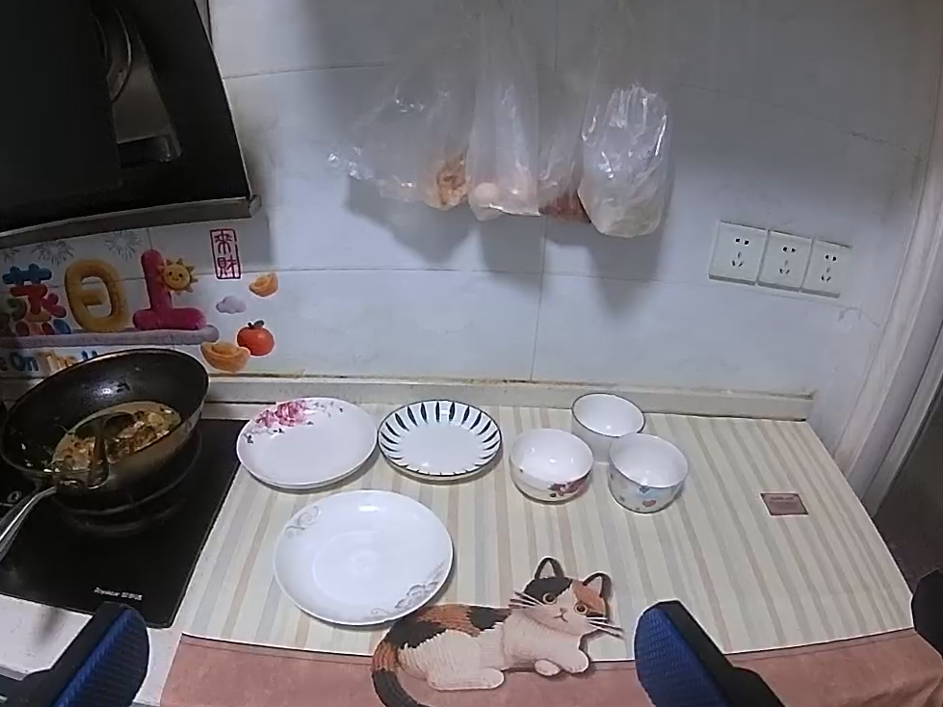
Point to a blue-striped plate, then give the depth in millimetres. Not visible? Then just say 'not visible'. (439, 438), 896 millimeters
Do you have the range hood in sight? Answer yes or no. yes
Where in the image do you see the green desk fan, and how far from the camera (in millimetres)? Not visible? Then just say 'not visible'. not visible
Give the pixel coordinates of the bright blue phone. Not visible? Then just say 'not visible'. not visible
striped counter cloth visible? Answer yes or no. yes
